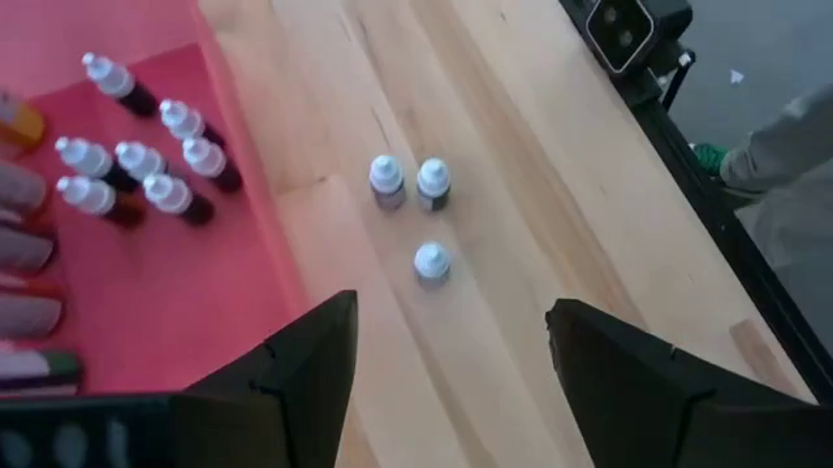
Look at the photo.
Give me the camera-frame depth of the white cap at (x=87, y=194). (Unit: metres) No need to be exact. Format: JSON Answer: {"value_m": 0.22}
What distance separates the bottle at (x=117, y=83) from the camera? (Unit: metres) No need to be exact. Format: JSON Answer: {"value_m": 0.25}
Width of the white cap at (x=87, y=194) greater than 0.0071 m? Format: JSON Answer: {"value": true}
